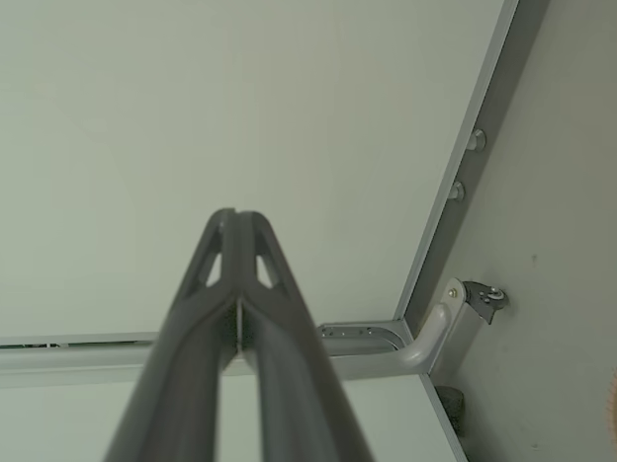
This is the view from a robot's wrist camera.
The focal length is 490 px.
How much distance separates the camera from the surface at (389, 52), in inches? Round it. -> 24
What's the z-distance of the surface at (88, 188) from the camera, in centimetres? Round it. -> 64
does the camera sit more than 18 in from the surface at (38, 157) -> yes
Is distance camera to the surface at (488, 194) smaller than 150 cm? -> yes
